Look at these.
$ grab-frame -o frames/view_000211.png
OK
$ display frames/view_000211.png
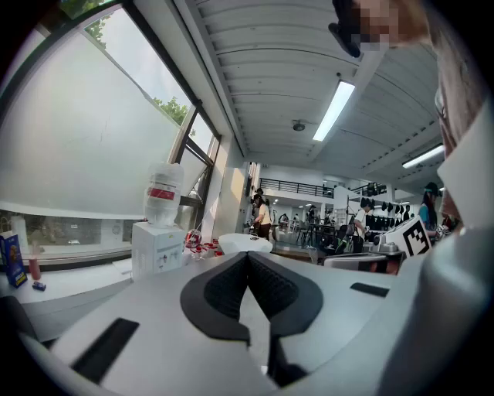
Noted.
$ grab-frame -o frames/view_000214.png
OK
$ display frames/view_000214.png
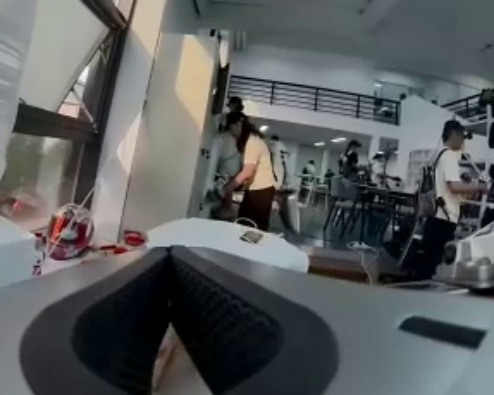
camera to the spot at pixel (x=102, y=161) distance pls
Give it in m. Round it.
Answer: 1.5 m
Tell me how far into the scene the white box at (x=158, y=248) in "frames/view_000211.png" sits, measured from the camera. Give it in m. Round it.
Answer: 0.6 m
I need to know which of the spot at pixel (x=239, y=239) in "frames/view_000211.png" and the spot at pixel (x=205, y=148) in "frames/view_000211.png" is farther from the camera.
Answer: the spot at pixel (x=205, y=148) in "frames/view_000211.png"
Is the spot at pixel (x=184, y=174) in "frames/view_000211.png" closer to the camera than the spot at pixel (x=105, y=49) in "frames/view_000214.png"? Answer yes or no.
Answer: no
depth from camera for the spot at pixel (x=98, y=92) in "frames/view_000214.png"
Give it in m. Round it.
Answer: 1.4 m
